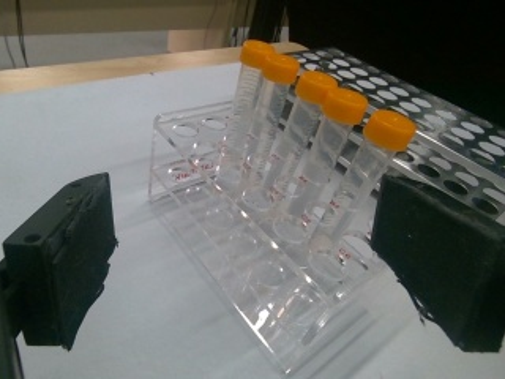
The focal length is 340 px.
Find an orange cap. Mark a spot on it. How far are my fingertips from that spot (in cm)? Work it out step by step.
Where the fingertips would meet: pixel (238, 195), depth ≈ 11.2 cm
Orange cap: pixel (390, 127), depth ≈ 15.5 cm
Forward = object depth - fingertip depth = 15.5 - 11.2 = 4.3 cm
Right of the fingertips ≈ 7.3 cm
Down from the fingertips ≈ -3.0 cm
Total distance = √(forward² + right² + down²) = √(4.3² + 7.3² + (-3.0)²) = 9.0 cm
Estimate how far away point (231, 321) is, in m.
0.202
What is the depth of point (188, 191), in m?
0.282
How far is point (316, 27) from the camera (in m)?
1.425
